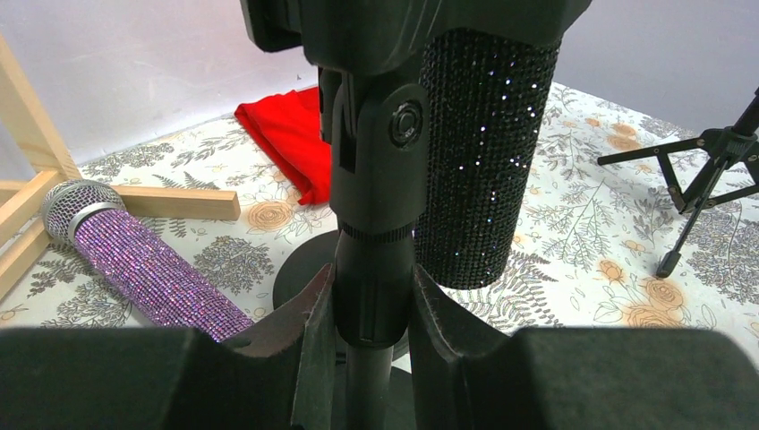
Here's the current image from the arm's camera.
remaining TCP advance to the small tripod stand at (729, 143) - 164 mm
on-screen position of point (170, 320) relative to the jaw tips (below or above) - below
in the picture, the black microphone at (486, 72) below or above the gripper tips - above
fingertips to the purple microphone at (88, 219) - 229 mm
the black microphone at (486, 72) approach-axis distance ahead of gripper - 10 mm
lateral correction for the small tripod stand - right
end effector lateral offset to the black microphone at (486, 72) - right 29 mm
